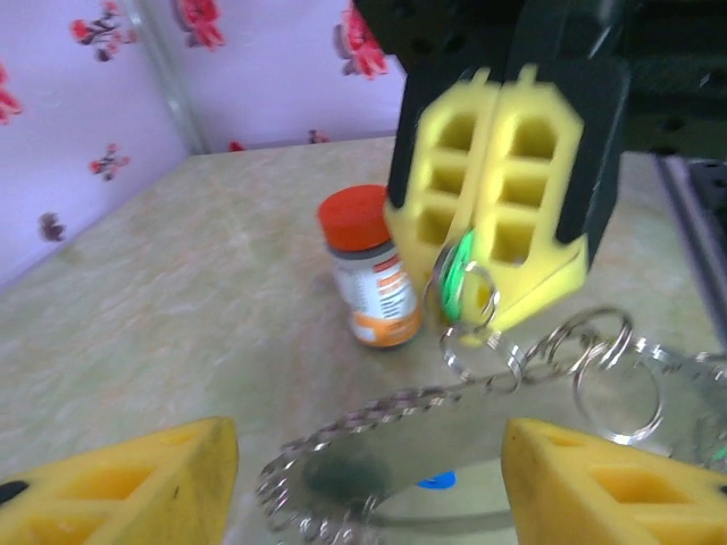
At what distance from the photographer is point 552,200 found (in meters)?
0.099

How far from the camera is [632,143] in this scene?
136 mm

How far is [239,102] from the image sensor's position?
0.781 metres

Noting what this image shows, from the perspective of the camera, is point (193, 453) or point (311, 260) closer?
point (193, 453)

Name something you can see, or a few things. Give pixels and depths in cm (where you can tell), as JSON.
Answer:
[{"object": "orange pill bottle", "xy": [369, 267], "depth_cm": 27.8}, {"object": "keyring", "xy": [494, 340]}]

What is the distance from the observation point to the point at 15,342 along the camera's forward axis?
43.6 cm

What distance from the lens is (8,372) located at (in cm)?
39.9

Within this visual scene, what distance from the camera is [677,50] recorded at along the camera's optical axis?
0.106m

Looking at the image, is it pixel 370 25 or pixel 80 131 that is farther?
pixel 80 131

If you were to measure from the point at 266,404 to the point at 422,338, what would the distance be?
0.119 meters

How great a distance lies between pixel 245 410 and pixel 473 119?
262 mm

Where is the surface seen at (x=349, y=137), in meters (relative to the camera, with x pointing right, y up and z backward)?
(-0.024, 0.229, -0.760)

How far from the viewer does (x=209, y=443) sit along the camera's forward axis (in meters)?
0.079

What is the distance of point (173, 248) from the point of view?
52.9 centimetres

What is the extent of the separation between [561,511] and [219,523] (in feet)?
0.203

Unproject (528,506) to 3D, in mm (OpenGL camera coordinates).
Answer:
(30, -43, -81)

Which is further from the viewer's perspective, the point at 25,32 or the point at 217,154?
the point at 217,154

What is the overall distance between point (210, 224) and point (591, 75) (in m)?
0.525
